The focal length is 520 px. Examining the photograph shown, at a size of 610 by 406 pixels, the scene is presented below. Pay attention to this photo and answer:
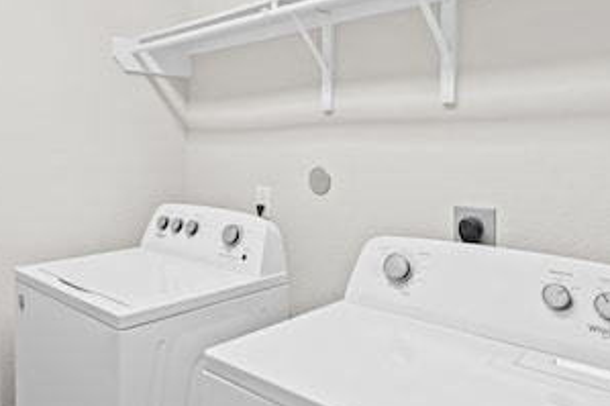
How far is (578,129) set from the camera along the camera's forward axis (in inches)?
55.0

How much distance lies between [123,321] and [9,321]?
83 centimetres

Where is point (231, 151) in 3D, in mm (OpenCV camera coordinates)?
(-329, -224, 2190)

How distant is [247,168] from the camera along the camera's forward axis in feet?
6.96

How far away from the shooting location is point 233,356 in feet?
3.57

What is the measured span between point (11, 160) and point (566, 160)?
1761 mm

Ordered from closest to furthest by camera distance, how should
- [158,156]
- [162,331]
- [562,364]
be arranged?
[562,364] → [162,331] → [158,156]

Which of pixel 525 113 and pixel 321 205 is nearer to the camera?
pixel 525 113

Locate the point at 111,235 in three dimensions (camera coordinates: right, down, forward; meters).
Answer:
(-0.83, 0.14, 2.12)

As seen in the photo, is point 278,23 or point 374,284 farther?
point 278,23

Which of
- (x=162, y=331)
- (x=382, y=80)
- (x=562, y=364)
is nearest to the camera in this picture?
(x=562, y=364)

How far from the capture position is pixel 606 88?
135 centimetres

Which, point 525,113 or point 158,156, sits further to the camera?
point 158,156

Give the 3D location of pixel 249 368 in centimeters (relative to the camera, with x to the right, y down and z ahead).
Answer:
(-12, 31, 104)

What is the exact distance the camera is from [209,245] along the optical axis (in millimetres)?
1852

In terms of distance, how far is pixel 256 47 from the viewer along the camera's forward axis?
6.72 feet

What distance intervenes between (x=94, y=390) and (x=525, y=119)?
1344 mm

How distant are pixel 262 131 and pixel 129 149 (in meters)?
0.60

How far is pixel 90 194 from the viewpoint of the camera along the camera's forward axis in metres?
2.04

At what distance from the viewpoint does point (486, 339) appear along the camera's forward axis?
4.25 ft

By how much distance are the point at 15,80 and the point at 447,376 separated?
1.69 m

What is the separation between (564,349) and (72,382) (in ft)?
3.99

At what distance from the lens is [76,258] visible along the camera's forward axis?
1.93 m
